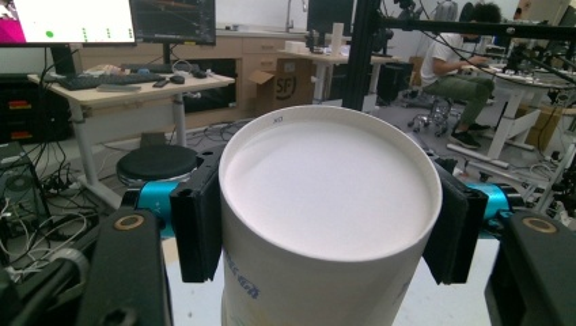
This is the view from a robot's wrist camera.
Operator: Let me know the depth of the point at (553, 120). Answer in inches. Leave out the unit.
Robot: 104.4
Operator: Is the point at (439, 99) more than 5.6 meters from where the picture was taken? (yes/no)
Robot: no
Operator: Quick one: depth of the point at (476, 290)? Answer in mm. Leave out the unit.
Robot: 415
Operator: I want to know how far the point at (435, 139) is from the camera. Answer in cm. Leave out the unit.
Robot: 288.3
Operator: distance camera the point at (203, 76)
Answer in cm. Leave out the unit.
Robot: 162.8
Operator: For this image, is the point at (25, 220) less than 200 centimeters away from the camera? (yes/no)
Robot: yes
